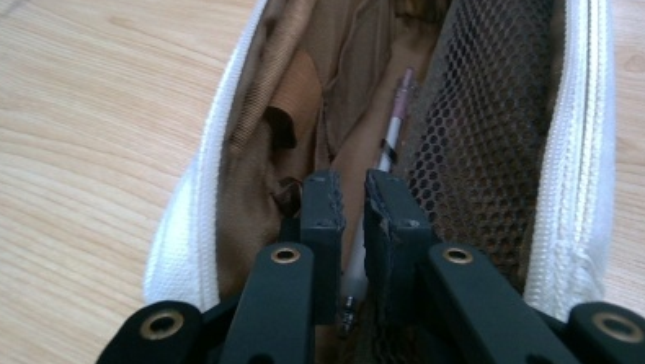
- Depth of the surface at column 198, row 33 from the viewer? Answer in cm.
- The camera is 24.5 centimetres from the surface at column 198, row 33.
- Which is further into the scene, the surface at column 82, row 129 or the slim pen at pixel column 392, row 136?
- The surface at column 82, row 129 is farther.
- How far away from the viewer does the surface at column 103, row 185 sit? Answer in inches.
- That's 7.8 inches.
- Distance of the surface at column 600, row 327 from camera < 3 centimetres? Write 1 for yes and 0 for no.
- 0
